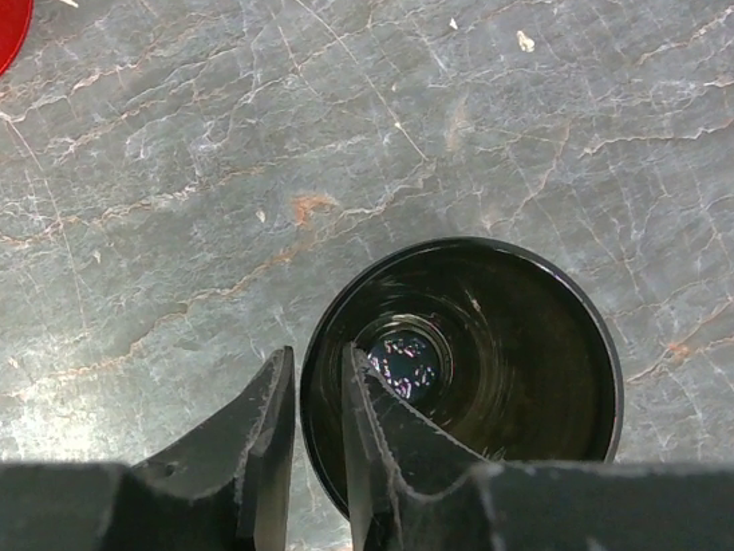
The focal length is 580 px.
camera to the spot at pixel column 564, row 114 distance pls
=> 27.4 centimetres
distance from camera to the spot at pixel column 291, row 73?
=> 25.9 centimetres
Kindly provide the distance between the spot at pixel column 275, row 243 and the spot at pixel column 291, row 73.
=> 7.6 centimetres
